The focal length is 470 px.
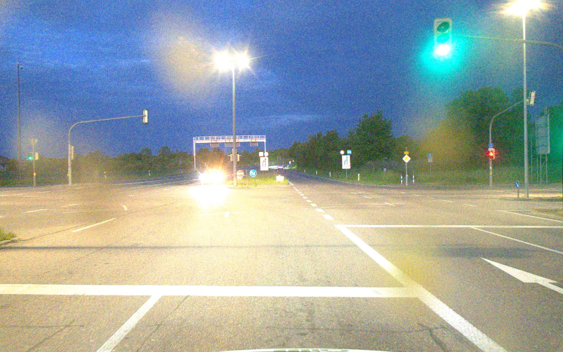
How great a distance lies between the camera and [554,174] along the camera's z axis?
45503 millimetres

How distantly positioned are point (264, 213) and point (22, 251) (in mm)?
9688

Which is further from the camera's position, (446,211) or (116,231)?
(446,211)

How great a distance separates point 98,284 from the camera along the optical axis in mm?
6530

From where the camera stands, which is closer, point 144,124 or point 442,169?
point 144,124

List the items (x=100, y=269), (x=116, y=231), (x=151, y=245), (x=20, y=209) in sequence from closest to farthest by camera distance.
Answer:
(x=100, y=269), (x=151, y=245), (x=116, y=231), (x=20, y=209)

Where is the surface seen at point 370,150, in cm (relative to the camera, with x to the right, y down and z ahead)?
(1257, -314, 7022)

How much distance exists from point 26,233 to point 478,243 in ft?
35.0

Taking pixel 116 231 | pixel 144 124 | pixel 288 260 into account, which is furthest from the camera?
pixel 144 124

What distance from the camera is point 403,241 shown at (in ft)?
34.5

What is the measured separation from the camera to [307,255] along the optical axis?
881 centimetres

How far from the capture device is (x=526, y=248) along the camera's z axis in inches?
378

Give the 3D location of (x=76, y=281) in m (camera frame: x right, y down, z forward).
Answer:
(-2.97, 1.47, 6.72)

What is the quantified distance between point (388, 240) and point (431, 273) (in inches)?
129

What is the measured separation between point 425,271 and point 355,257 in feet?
4.90

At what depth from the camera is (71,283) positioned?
6511 mm

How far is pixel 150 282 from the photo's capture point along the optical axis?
665 cm

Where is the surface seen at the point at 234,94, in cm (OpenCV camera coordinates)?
(-473, -691, 4374)

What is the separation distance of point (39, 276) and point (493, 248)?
27.2 feet

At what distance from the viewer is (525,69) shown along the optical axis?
87.6 feet

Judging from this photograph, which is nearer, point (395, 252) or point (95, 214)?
point (395, 252)

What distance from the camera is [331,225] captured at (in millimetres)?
13744

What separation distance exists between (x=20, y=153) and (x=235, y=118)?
2534cm
